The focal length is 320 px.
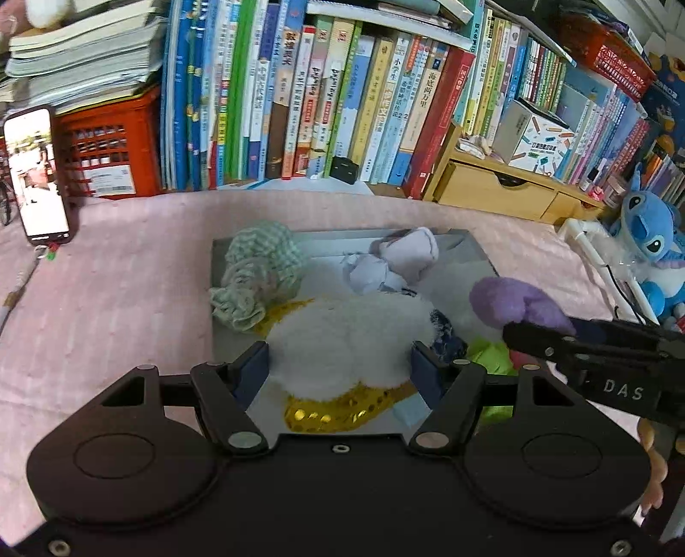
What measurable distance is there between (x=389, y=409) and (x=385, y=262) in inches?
5.48

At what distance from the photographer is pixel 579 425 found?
0.052 m

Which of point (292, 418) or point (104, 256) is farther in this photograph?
point (104, 256)

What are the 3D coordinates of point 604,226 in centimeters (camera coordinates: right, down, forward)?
(55.0, -9.1, 49.4)

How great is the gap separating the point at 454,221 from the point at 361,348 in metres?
0.343

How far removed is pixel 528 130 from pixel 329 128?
28.9 cm

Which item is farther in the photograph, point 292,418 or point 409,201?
point 409,201

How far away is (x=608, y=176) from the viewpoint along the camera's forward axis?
1.572 ft

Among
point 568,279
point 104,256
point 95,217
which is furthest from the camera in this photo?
point 568,279

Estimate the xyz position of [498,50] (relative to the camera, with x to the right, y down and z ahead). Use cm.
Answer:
(22.1, -30.9, 33.0)

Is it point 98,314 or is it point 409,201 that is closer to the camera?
point 98,314

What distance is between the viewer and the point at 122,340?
22.1 centimetres

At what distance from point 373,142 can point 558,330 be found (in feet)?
1.127

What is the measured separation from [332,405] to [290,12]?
0.364m

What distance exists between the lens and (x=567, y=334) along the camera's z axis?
150 mm

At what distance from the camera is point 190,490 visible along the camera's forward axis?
0.042 meters

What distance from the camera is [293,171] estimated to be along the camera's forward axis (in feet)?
1.385

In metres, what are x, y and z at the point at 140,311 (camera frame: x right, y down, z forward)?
(-0.178, 0.036, 0.243)

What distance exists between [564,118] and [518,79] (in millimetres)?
118

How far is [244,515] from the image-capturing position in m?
0.039

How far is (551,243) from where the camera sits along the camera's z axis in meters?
0.468

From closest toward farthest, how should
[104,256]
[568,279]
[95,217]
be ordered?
1. [104,256]
2. [95,217]
3. [568,279]

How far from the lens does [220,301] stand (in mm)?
220
